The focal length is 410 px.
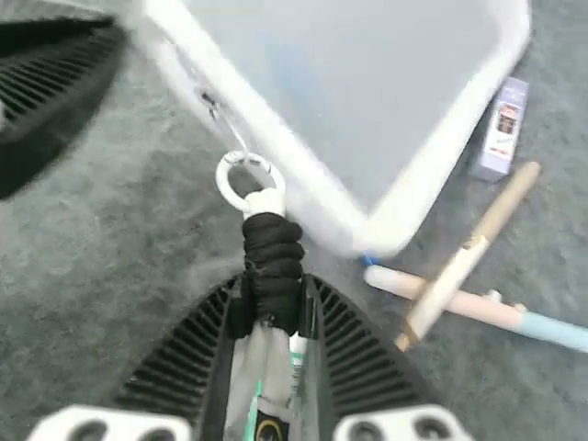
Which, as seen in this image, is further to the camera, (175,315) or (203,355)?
(175,315)

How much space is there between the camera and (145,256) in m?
0.214

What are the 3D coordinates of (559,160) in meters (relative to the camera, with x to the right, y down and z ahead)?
(0.149, -0.035, 0.241)

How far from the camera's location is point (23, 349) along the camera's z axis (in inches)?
7.89

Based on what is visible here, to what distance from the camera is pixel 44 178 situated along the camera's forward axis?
8.71 inches

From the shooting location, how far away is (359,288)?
0.708ft

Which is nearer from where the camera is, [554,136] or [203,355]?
[203,355]

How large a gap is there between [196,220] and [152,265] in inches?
1.23

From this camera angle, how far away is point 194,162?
228 mm

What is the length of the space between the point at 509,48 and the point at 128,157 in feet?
0.756

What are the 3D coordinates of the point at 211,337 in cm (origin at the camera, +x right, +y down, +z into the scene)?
(-2.2, 2.9, 10.1)

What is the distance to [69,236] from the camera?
0.703 ft

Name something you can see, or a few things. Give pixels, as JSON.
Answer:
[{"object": "black cord", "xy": [272, 253]}, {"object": "white ring", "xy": [245, 175]}]

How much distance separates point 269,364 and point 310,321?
1.9 cm

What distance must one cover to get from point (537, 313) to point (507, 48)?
0.155 metres

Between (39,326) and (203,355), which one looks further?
(39,326)

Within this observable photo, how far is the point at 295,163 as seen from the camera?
0.164m

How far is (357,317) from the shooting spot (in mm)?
110
